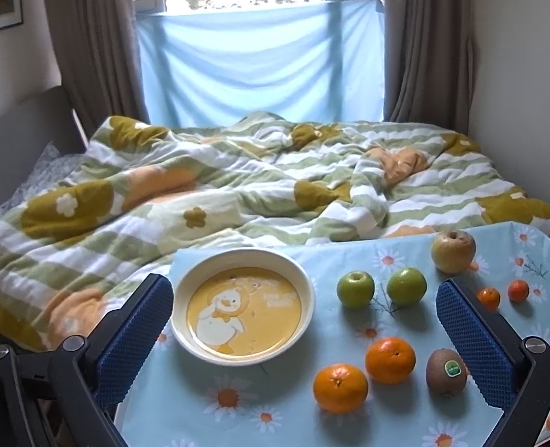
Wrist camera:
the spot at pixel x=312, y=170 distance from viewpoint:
1091 mm.
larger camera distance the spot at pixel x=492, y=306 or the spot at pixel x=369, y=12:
The spot at pixel x=369, y=12.
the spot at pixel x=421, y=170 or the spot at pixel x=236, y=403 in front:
The spot at pixel x=236, y=403.
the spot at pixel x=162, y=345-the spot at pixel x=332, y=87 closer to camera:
The spot at pixel x=162, y=345.
